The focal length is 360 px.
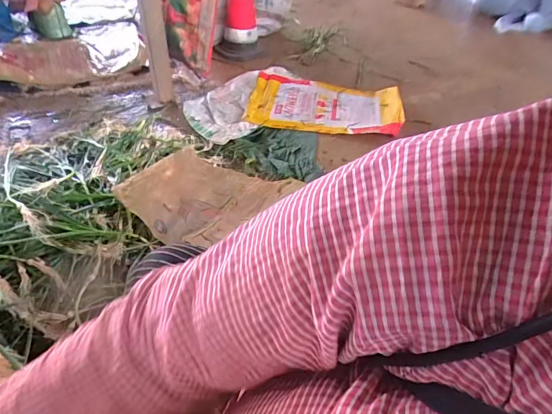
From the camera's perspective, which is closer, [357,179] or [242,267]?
[357,179]

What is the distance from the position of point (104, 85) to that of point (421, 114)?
1.446 m

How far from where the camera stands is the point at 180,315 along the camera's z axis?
26.1 cm

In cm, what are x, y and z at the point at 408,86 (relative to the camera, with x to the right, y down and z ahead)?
(60.1, -54.5, 163.4)

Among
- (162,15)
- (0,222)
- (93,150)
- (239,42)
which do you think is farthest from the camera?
(239,42)

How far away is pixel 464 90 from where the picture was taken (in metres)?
1.668

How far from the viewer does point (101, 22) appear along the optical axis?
2.224m

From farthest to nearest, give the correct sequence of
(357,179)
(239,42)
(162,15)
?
(239,42) > (162,15) > (357,179)

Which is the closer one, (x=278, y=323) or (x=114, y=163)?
(x=278, y=323)

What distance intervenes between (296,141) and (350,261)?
4.411ft

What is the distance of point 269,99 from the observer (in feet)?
5.379

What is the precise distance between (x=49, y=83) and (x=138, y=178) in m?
1.015

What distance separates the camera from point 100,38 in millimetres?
1999

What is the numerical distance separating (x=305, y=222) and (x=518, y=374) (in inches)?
4.64

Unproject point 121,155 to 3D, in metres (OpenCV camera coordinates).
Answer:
(-0.488, -0.164, 1.142)

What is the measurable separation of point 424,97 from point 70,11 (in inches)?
81.58

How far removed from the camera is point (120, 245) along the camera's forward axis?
35.52 inches

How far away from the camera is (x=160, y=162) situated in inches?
44.24

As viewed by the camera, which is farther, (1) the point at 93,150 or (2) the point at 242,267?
(1) the point at 93,150

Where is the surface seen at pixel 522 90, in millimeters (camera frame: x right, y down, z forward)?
(1138, -536, 1668)

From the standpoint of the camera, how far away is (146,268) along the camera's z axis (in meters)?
0.474

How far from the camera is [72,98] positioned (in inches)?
64.38

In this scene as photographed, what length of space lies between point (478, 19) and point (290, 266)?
2659mm
